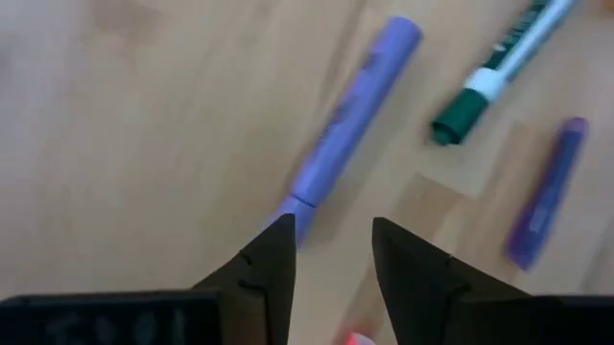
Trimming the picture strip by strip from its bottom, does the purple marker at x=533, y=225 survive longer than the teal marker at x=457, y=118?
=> no
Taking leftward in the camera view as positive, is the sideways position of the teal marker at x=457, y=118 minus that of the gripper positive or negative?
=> negative
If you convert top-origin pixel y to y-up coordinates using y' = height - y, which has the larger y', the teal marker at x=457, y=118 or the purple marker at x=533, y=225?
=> the teal marker
